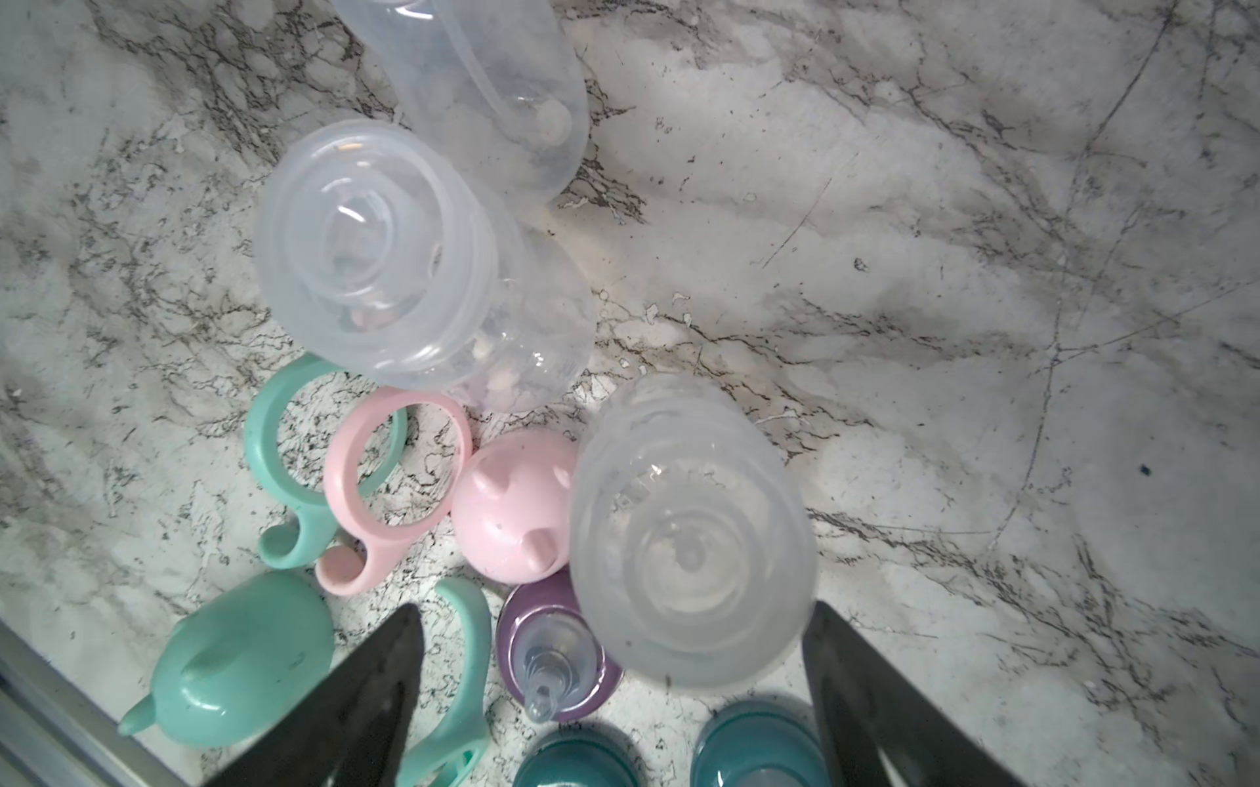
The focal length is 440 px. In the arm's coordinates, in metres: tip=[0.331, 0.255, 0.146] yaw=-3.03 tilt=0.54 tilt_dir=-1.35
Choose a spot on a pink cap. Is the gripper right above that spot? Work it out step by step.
Pink cap: pixel (509, 498)
Where the gripper would land: (616, 633)
Offset right in the picture ≈ -0.050 m
Offset up in the picture ≈ 0.012 m
Picture right, in the arm's axes = (cos(yaw), sin(yaw)) = (cos(-3.03), sin(-3.03)) = (-0.994, -0.111)
Picture up, in the arm's axes = (-sin(yaw), cos(yaw)) = (0.111, -0.994)
Move = offset right · picture right + offset up · picture up = -0.050 · (-0.994, -0.111) + 0.012 · (0.111, -0.994) = (0.051, -0.006) m
Target = tip + move = (0.331, 0.255) + (0.051, -0.006) = (0.382, 0.249) m
Length of the move = √(0.051² + (-0.006)²) = 0.051 m
Lined up (within 0.02 m)? 0.051 ≥ 0.02, so no
